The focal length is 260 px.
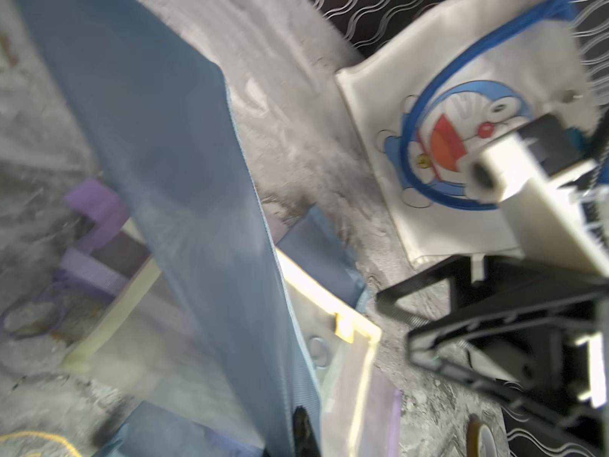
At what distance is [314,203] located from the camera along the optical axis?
0.858 feet

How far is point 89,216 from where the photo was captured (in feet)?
0.463

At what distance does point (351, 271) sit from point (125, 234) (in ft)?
0.674

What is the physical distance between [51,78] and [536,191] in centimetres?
27.9

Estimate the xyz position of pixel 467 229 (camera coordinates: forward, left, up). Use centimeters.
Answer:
(31.3, -19.4, 0.0)

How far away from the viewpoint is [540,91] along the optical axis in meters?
0.242

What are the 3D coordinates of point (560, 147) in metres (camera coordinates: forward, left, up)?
(0.149, -0.145, 0.043)

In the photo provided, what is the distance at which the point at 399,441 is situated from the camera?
0.996 ft

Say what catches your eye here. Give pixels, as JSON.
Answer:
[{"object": "blue-grey mesh pencil pouch", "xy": [172, 158]}]

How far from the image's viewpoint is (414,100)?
291 mm

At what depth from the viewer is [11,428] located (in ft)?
0.397

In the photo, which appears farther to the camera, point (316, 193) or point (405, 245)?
point (405, 245)

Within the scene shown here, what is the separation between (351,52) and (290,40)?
0.110 meters

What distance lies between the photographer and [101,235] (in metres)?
0.143

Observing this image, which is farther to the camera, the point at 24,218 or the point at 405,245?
the point at 405,245

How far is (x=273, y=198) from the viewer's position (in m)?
0.230

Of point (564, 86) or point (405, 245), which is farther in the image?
point (405, 245)
